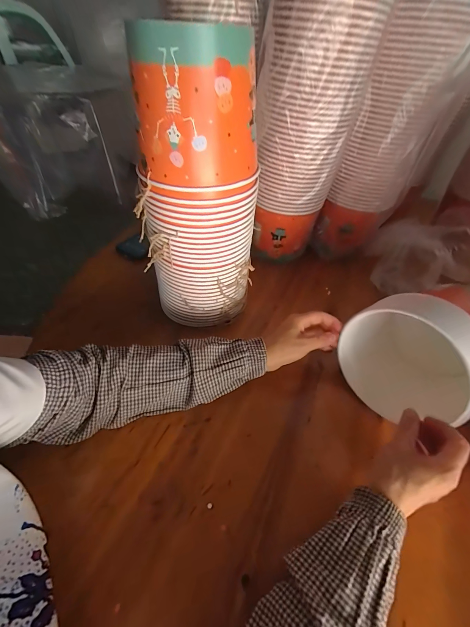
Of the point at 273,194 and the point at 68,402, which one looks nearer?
the point at 68,402

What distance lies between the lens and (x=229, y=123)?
281mm

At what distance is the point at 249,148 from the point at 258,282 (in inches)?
10.96

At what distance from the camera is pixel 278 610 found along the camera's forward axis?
0.763 feet

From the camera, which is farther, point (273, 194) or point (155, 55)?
point (273, 194)

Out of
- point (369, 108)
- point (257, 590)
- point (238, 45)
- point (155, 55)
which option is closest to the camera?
point (155, 55)

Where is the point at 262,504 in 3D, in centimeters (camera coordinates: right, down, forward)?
(3.2, 22.2, 31.4)

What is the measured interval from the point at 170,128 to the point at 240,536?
1.426ft

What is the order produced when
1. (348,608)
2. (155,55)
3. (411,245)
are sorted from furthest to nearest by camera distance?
(411,245)
(155,55)
(348,608)

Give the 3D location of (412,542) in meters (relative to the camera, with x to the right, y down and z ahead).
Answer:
(0.194, 0.250, 0.296)

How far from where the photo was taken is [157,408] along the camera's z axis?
36.7 centimetres

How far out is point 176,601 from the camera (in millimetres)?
261

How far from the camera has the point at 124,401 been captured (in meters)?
0.342

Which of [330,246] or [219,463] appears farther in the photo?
[330,246]

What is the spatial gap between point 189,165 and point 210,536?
0.406 meters

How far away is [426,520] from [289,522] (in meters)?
0.159

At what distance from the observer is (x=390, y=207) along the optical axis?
0.578 meters

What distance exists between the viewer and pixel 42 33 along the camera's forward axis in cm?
163.4

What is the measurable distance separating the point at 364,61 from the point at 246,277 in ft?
1.140

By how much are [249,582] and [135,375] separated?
24.8 cm

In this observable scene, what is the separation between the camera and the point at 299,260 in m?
0.662

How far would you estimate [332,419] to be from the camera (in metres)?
0.398

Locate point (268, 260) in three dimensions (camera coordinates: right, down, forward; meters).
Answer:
(0.075, -0.119, 0.604)
